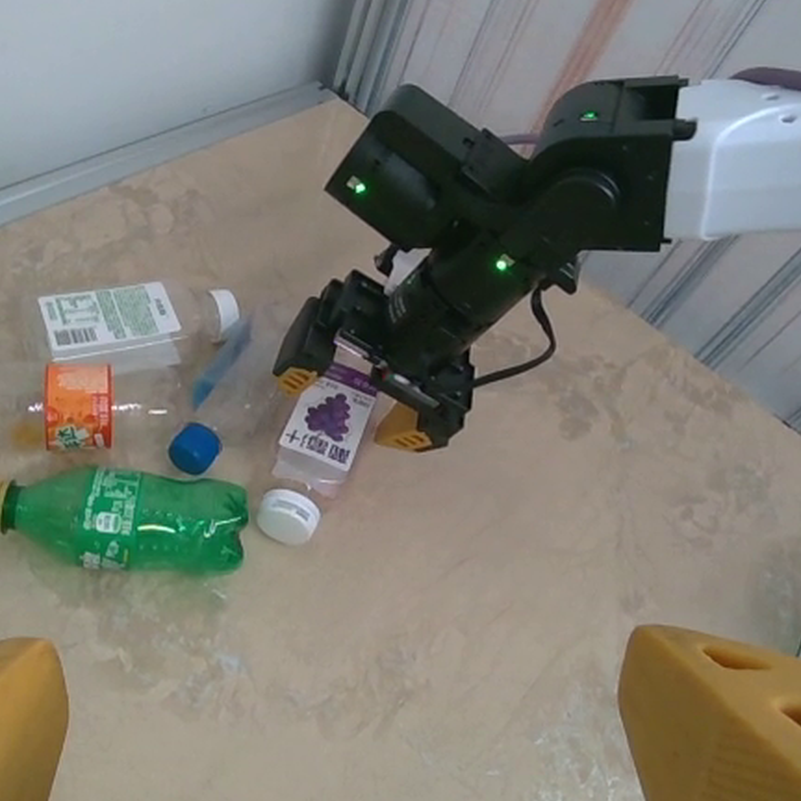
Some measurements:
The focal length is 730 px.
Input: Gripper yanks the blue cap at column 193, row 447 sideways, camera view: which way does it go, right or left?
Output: right
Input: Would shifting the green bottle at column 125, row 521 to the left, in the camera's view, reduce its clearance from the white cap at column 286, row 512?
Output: no
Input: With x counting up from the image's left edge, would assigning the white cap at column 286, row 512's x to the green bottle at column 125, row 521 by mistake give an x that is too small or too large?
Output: too large
